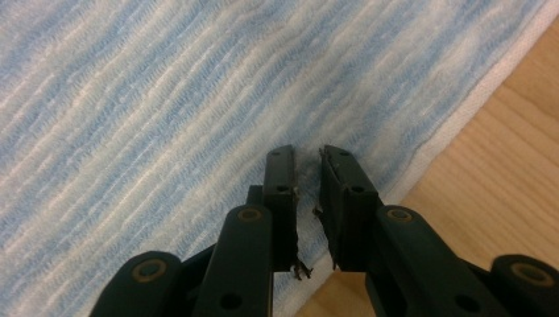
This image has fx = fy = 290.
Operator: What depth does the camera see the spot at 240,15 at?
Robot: ~11.2 cm.
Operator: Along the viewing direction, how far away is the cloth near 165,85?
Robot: ~11.1 cm.
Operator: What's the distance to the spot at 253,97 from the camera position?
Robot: ~11.3 cm.
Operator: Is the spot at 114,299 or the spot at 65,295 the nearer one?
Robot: The spot at 114,299.
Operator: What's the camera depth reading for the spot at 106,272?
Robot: ~11.2 cm.
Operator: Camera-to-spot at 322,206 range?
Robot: ~9.4 cm.
